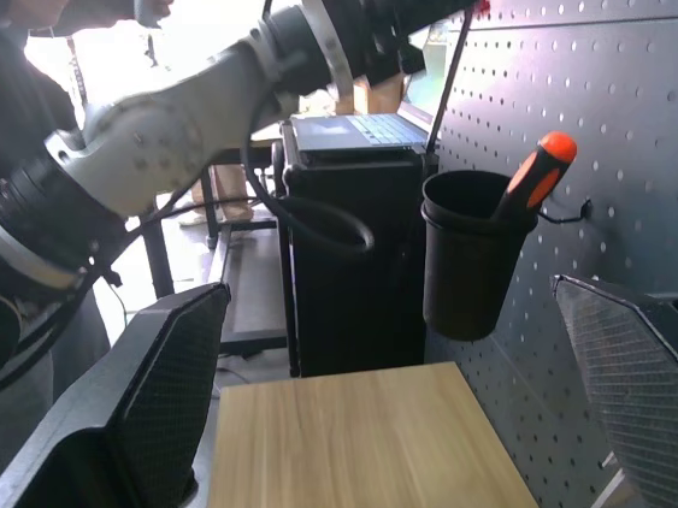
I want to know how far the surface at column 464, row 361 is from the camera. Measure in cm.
65.0cm
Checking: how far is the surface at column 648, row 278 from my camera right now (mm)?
291mm
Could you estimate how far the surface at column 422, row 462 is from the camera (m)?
0.474m
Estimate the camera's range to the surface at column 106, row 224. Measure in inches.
9.8in
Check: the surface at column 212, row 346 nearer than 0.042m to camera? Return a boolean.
false
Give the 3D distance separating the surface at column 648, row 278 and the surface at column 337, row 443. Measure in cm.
34.5cm
